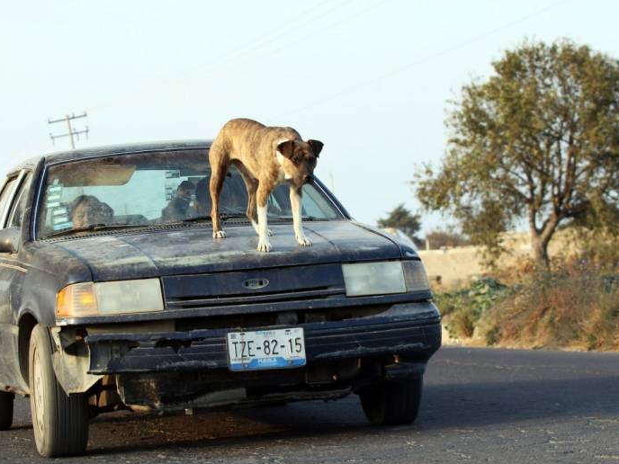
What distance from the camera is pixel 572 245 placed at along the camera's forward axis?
48775 millimetres

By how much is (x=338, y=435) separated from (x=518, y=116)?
1489 inches

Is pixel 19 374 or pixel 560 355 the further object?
pixel 560 355

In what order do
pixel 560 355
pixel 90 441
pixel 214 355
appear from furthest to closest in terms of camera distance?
pixel 560 355 → pixel 90 441 → pixel 214 355

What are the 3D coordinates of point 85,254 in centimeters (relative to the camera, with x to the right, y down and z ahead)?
(-113, 12, 663)

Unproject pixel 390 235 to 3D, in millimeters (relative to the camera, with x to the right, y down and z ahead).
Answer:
(438, 17, 7177)

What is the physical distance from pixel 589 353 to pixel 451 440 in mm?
8090

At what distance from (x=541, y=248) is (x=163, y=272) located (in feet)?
130

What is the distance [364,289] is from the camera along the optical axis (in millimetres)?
6608

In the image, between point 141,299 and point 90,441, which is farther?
point 90,441

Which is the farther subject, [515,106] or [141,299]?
[515,106]

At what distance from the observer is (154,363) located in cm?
619

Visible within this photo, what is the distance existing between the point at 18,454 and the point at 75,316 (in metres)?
1.22

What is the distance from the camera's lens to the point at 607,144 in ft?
145

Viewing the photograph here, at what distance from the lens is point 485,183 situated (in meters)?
45.1

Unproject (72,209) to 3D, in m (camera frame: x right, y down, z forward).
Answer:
(-1.36, -0.13, 7.55)

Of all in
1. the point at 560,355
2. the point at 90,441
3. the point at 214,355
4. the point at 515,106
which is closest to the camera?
the point at 214,355

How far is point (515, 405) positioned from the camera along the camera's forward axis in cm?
836

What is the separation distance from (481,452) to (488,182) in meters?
39.2

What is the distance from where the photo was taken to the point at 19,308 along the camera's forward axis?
6998mm

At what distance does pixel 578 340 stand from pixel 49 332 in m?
11.1

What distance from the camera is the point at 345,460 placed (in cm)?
599

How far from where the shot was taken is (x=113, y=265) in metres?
6.40
